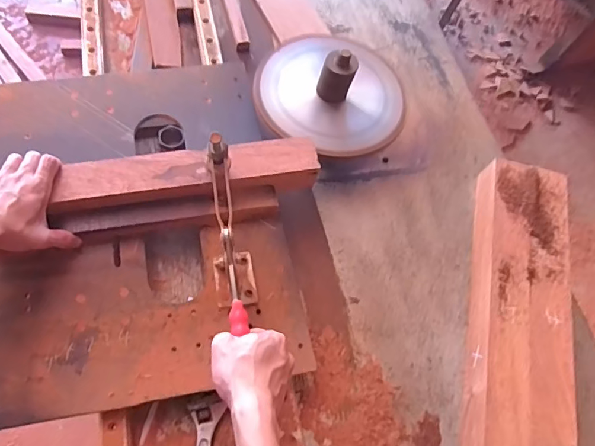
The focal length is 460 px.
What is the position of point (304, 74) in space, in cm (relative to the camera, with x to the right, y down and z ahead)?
(0.7, -23.9, 73.6)

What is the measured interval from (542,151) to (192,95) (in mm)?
1602

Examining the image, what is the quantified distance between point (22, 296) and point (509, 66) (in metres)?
2.10

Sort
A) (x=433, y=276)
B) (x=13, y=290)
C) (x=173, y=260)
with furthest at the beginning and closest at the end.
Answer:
(x=433, y=276) → (x=173, y=260) → (x=13, y=290)

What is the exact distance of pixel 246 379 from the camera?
0.43m

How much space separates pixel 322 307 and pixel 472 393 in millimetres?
215

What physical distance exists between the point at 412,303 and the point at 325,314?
0.13m

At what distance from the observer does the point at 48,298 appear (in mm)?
537

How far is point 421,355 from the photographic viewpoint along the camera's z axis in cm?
66.6

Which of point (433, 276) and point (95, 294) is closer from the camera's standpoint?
point (95, 294)

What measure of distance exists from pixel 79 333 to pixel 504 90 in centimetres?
195.4

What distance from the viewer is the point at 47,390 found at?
49.6 cm

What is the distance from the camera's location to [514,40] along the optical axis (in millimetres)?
2174

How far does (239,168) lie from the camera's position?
61.0 centimetres

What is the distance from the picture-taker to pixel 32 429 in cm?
116.5

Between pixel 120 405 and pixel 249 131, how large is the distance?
16.96 inches

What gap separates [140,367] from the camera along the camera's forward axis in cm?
52.7

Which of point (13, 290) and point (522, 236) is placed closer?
point (13, 290)

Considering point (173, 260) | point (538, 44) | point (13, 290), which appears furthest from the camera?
point (538, 44)

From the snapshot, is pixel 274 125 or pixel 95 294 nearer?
pixel 95 294

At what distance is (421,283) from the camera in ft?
2.34

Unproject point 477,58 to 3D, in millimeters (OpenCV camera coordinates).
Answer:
(746, -704, 2075)

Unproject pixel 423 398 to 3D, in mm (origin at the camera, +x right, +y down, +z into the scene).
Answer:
(160, 231, 641)
